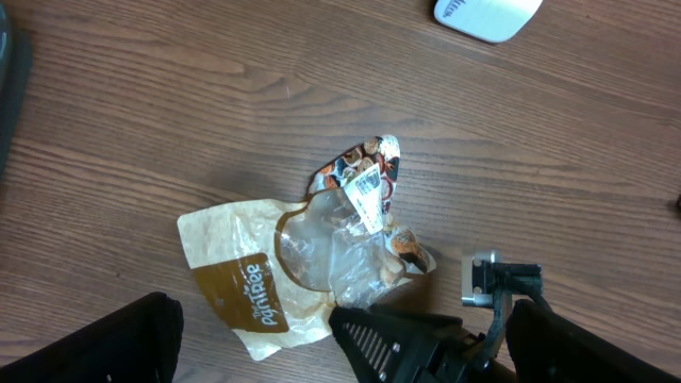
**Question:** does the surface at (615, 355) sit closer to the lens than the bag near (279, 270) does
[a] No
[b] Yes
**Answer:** [b] Yes

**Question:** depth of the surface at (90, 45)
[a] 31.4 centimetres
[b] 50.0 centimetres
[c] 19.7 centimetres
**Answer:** [a] 31.4 centimetres

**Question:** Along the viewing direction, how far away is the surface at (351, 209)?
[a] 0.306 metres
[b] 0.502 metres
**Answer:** [a] 0.306 metres

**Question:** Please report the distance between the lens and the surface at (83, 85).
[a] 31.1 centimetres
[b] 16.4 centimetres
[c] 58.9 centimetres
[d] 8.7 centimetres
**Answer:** [a] 31.1 centimetres

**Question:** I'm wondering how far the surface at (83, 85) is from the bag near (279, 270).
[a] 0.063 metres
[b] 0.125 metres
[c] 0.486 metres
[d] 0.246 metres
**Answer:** [d] 0.246 metres

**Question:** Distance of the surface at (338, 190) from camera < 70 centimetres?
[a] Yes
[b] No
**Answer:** [a] Yes

